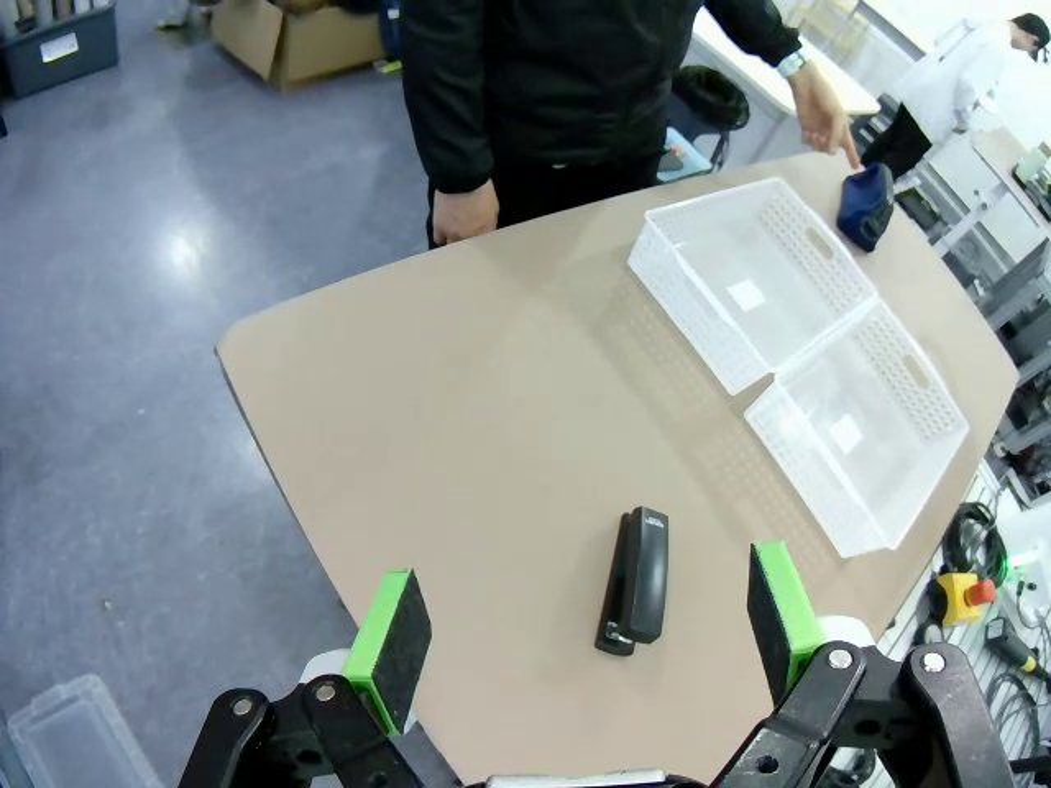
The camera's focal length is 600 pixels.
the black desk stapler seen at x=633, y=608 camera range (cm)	42
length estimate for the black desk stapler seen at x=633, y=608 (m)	0.12
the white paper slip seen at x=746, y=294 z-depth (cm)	70
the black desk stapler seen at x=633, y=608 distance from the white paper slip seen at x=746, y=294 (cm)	44
